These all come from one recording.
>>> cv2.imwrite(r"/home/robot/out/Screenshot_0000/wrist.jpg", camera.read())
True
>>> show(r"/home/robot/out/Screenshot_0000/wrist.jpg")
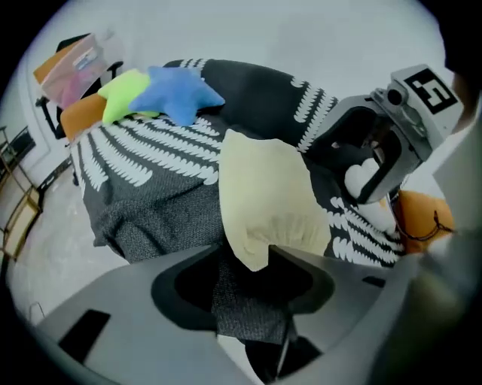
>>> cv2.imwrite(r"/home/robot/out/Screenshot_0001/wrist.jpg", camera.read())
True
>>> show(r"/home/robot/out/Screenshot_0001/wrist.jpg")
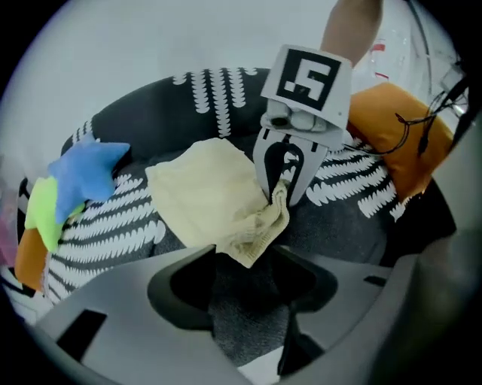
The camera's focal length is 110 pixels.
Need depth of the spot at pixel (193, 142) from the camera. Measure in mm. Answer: 396 millimeters.
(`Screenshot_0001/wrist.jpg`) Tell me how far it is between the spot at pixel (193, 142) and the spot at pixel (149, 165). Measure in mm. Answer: Around 181 millimeters, point to point.
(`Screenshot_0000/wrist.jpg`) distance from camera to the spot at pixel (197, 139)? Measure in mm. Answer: About 300 millimeters from the camera.
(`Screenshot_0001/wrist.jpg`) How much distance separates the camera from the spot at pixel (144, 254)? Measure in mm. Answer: Roughly 134 millimeters.
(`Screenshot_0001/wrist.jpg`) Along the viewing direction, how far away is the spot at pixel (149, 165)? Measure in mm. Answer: Depth: 322 millimeters.
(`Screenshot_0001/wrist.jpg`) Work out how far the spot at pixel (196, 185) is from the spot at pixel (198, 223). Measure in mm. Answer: Straight line: 86 millimeters.
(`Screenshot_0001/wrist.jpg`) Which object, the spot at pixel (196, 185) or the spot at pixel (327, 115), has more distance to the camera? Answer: Farther: the spot at pixel (196, 185)
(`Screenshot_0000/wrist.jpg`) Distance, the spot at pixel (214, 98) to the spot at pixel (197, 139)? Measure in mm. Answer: It's about 251 millimeters.
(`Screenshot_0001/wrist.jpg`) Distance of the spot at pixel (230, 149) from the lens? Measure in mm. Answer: 281 millimeters or so.
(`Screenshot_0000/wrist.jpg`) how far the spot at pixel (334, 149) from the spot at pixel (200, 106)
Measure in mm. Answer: I get 559 millimeters.
